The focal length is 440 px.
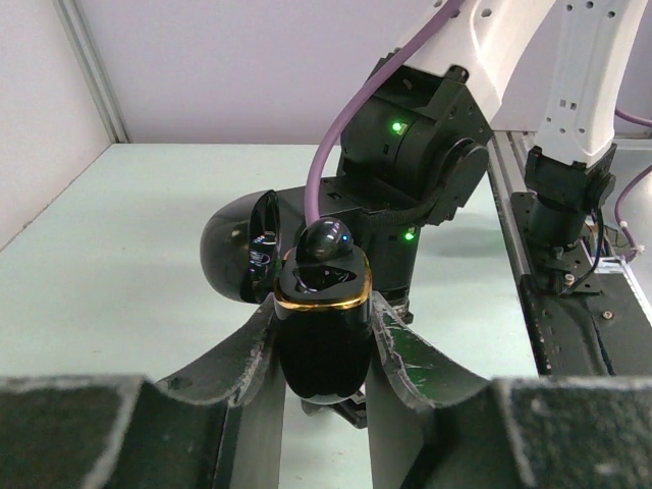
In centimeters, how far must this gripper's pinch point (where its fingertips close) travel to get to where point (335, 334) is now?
4.6

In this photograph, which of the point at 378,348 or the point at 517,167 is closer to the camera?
the point at 378,348

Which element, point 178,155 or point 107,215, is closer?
point 107,215

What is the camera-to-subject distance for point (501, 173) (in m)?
0.70

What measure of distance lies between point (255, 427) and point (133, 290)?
53.1 centimetres

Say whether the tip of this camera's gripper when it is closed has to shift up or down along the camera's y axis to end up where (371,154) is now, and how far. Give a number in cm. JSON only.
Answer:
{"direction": "up", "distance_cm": 7.5}

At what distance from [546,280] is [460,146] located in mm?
328

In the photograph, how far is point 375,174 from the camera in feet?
0.92

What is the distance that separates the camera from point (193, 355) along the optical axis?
47.3 centimetres

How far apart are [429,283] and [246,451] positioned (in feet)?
1.59

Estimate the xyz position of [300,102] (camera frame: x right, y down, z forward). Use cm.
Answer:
(-4.8, -26.5, 81.9)

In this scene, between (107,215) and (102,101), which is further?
(102,101)

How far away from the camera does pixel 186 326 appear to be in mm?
503

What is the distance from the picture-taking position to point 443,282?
1.737 feet

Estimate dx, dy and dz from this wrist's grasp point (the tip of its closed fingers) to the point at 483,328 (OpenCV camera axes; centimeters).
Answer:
(17.1, 7.2, 32.5)

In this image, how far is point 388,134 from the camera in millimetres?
260

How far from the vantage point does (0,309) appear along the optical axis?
54.7cm

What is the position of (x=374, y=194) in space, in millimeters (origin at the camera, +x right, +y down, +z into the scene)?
(31, -32, 275)

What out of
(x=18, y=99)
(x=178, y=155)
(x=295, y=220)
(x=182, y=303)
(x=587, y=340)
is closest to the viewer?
(x=295, y=220)

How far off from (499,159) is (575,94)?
32.6 cm

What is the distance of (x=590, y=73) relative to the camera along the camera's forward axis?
387 millimetres

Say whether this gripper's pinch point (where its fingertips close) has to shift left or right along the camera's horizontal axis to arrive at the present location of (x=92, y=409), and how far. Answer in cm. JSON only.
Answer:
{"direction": "left", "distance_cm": 1.9}

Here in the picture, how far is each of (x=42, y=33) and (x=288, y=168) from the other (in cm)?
45.3

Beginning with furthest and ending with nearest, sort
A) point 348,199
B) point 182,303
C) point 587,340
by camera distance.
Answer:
1. point 182,303
2. point 587,340
3. point 348,199

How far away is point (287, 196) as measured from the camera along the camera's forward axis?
0.25m

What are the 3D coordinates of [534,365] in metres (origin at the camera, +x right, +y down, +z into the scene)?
(0.210, 0.121, 0.435)

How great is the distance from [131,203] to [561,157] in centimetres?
61.3
